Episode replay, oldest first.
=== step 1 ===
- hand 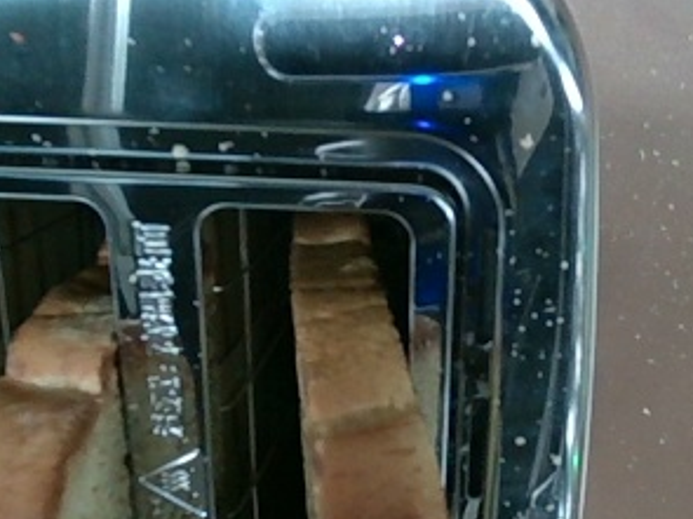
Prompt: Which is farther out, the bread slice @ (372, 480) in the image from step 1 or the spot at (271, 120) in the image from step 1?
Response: The spot at (271, 120) in the image from step 1.

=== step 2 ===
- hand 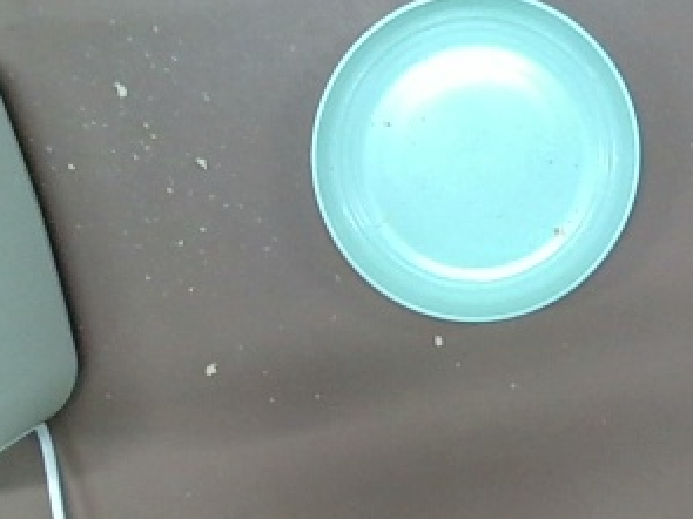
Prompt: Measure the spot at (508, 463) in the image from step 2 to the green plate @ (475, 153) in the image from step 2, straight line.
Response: 20.9 centimetres.

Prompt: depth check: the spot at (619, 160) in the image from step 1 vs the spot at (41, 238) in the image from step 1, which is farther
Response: The spot at (619, 160) in the image from step 1.

